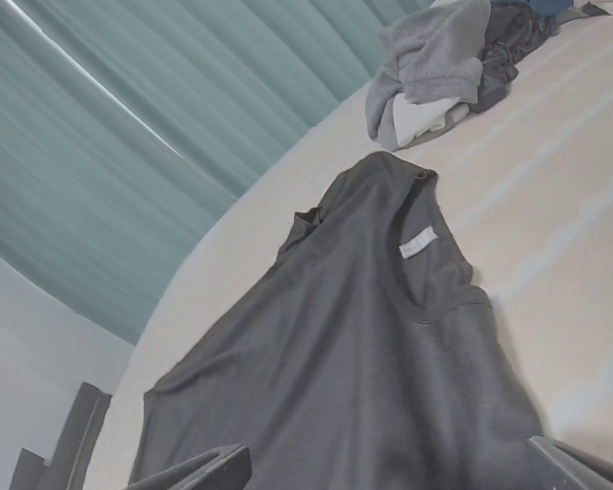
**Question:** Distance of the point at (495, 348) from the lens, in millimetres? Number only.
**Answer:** 124

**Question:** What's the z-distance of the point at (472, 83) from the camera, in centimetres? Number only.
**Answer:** 28.9

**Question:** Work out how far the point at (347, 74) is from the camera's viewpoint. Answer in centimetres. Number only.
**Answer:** 144.1

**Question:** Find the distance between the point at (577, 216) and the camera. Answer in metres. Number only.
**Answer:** 0.134

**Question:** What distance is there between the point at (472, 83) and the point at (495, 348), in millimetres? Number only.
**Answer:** 299

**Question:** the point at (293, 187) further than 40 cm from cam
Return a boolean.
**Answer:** true

